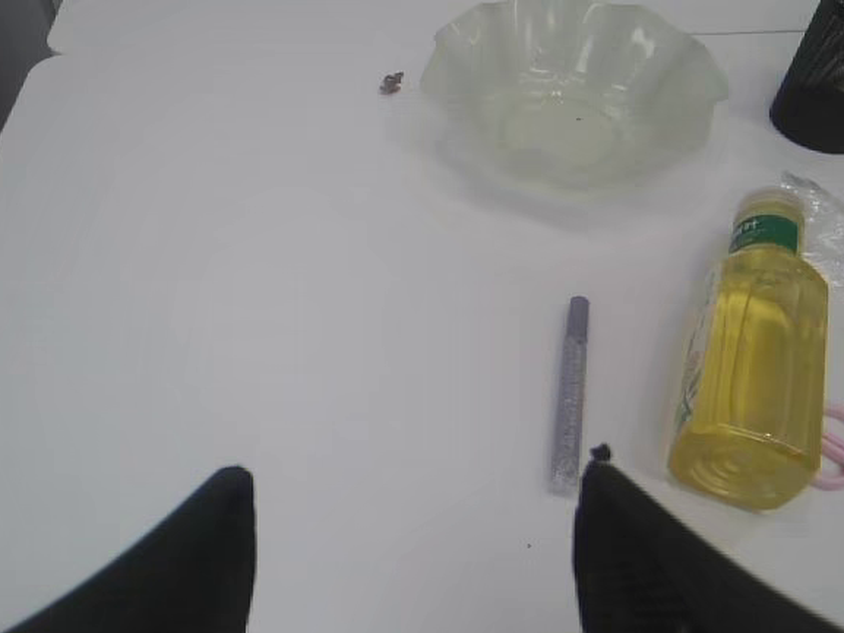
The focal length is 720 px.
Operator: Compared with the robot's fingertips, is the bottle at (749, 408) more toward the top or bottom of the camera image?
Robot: The bottle at (749, 408) is closer to the top edge than the robot's fingertips.
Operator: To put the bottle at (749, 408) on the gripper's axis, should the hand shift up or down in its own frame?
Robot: Shift down.
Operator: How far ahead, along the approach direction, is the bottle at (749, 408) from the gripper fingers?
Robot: Approximately 0.206 meters.
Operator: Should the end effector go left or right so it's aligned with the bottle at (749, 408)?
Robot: Right for the bottle at (749, 408).
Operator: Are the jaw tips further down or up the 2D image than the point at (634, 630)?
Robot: In the 2D image, the jaw tips appear further up.
